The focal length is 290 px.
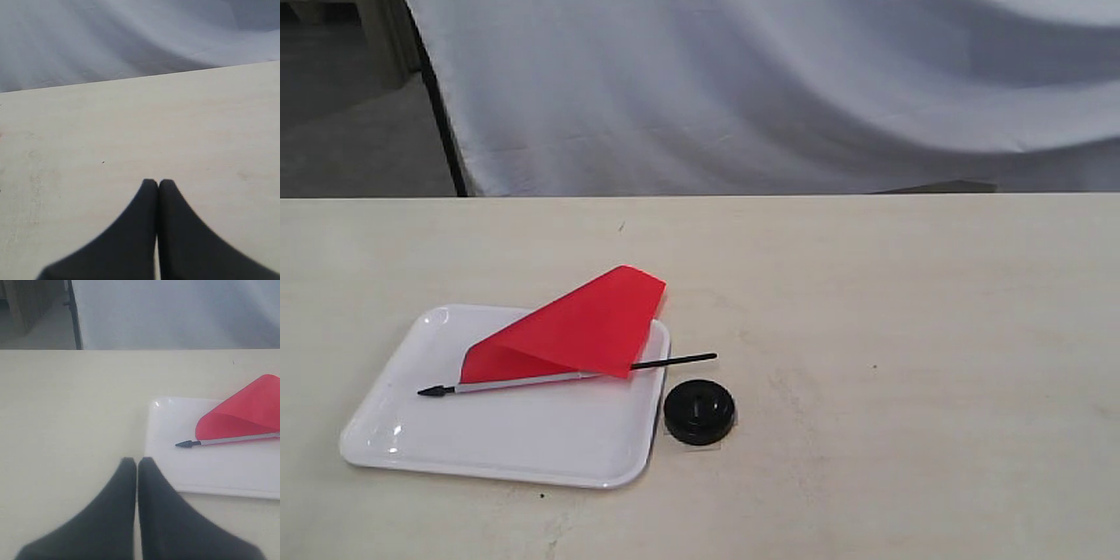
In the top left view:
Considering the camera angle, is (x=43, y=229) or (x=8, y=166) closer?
(x=43, y=229)

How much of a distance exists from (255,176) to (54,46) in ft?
3.450

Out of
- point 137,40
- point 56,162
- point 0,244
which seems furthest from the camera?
point 137,40

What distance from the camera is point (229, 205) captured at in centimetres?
34.5

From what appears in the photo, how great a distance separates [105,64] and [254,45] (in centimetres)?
61.0

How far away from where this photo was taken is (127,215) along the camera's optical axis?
3.42 inches

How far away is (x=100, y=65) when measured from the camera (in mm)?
1205

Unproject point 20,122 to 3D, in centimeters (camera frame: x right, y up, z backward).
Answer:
(-24.1, 3.5, -59.1)

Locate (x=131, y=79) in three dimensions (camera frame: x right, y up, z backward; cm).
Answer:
(-2.2, 14.6, -68.8)

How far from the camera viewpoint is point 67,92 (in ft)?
2.224

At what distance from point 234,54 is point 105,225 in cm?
101.2

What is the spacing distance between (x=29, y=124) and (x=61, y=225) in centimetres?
28.3

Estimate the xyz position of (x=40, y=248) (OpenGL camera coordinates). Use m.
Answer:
(-0.112, -0.123, -0.339)

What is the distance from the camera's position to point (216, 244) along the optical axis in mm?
71

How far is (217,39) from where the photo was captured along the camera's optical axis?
43.97 inches

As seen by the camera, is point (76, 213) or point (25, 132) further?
point (25, 132)

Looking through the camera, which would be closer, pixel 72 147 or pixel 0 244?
pixel 0 244

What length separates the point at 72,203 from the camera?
0.387 meters

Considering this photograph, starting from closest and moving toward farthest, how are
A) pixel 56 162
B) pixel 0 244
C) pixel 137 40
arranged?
pixel 0 244, pixel 56 162, pixel 137 40

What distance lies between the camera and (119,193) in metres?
0.388

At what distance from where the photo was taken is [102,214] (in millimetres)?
363

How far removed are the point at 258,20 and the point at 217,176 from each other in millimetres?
927

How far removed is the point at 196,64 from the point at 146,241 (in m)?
1.172
